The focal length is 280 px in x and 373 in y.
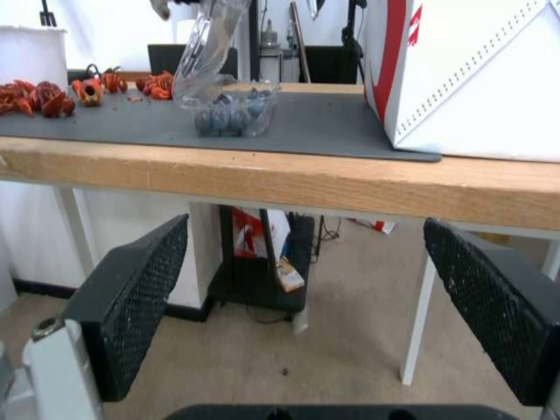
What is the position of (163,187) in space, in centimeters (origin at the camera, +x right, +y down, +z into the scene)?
(-9.7, -1.6, 23.6)

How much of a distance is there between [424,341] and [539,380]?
1.245 meters

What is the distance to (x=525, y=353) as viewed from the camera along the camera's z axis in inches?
2.81

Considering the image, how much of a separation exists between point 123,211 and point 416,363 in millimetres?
1207

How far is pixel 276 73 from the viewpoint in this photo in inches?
74.49

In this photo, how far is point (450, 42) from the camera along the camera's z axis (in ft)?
0.706

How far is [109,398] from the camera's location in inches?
2.92

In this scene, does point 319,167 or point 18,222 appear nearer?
point 319,167

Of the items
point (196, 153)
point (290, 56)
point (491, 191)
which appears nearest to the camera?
point (491, 191)

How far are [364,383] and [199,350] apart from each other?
2.056 feet

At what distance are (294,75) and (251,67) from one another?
3.137 ft

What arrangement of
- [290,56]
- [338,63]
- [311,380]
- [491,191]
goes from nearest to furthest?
[491,191]
[311,380]
[290,56]
[338,63]

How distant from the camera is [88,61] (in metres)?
0.931

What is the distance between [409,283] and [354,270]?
0.268m

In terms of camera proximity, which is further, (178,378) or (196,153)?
(178,378)

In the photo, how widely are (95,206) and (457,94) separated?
4.093 feet

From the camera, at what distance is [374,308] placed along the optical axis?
1.290 m

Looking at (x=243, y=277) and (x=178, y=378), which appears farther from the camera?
(x=243, y=277)

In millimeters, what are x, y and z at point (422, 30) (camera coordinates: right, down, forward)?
(110, -106, 217)

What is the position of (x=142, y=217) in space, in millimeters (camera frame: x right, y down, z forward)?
(-531, 12, 1092)

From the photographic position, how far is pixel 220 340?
114.7 cm

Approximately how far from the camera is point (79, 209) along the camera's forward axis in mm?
1118

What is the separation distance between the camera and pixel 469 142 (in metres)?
0.231
